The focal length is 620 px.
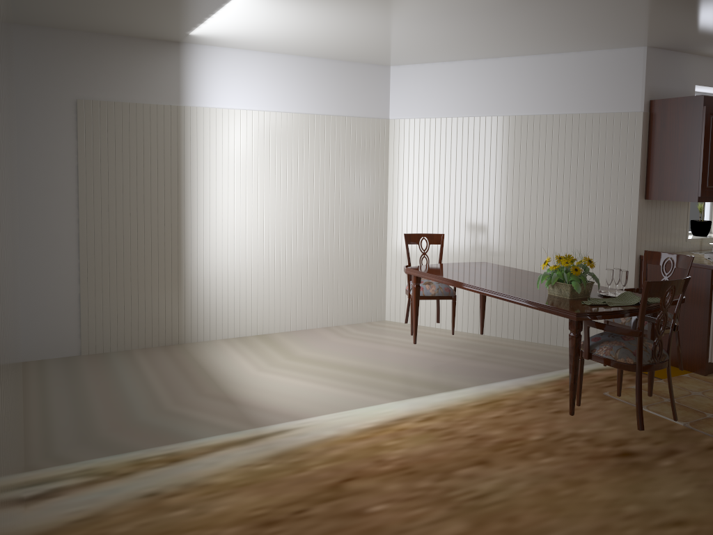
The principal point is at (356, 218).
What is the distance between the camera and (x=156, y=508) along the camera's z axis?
8.61 ft

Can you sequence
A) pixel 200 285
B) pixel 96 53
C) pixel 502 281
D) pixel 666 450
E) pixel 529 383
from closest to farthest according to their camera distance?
1. pixel 666 450
2. pixel 502 281
3. pixel 529 383
4. pixel 96 53
5. pixel 200 285

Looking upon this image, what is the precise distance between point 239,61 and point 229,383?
2625 mm

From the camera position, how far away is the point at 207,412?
12.0 ft

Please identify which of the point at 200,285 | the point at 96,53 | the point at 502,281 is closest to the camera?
the point at 502,281

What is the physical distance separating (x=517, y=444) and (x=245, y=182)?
3.06 m

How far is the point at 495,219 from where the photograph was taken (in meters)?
5.43

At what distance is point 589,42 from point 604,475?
3138 mm

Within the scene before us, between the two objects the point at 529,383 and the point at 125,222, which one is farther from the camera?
the point at 125,222

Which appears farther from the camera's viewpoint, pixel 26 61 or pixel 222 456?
pixel 26 61

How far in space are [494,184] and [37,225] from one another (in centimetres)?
369

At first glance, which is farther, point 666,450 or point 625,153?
point 625,153

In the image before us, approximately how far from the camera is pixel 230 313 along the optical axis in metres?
5.27

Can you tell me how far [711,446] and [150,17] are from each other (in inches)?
168

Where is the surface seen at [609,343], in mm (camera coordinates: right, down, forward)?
(1307, 648, 3179)

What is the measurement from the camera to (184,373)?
4.35 metres

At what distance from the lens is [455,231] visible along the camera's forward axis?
5.61m

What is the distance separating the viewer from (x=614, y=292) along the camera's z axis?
3568 mm

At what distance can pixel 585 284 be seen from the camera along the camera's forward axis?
11.1ft

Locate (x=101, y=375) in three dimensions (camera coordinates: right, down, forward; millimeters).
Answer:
(-1781, 1094, 4295)

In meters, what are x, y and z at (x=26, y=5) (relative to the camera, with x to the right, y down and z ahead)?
(-2.07, -1.34, 3.86)

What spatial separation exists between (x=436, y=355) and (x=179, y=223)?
91.7 inches

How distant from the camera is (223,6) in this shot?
382 centimetres
